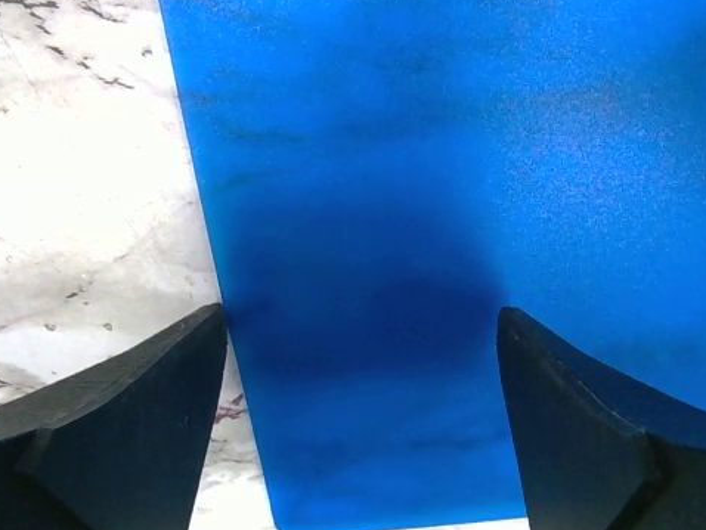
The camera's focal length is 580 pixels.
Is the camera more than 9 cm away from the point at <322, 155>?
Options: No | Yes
Yes
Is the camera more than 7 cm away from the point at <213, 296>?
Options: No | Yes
Yes
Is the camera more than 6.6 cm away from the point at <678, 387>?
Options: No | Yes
Yes
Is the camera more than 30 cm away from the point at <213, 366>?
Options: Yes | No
No
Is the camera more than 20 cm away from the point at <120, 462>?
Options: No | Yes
No
